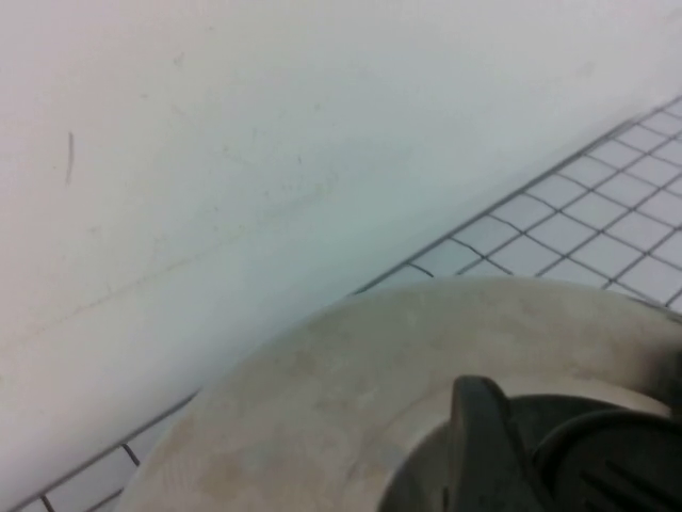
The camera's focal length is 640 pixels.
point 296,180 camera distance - 43.1 cm.
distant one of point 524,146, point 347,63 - Point 524,146.
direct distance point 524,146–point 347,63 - 25.5 cm.
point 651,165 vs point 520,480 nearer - Point 520,480.
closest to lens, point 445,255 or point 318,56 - Point 318,56.
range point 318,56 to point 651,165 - 42.5 cm.
